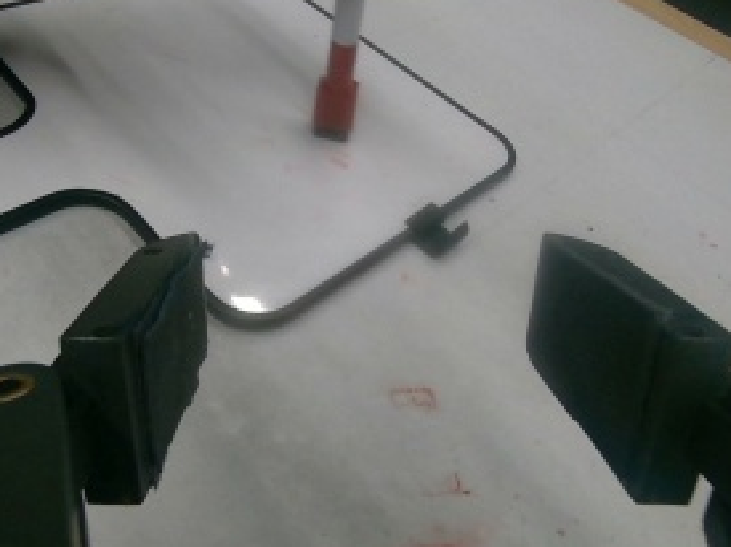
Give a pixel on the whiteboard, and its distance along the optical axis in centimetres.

column 163, row 112, 22.4 centimetres

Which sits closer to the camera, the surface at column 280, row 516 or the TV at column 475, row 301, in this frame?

not in this picture

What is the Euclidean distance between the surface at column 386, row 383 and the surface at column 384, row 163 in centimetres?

about 9.8 centimetres

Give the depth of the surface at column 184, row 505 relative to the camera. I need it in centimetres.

about 14.2 centimetres

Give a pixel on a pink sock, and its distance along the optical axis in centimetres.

not in frame

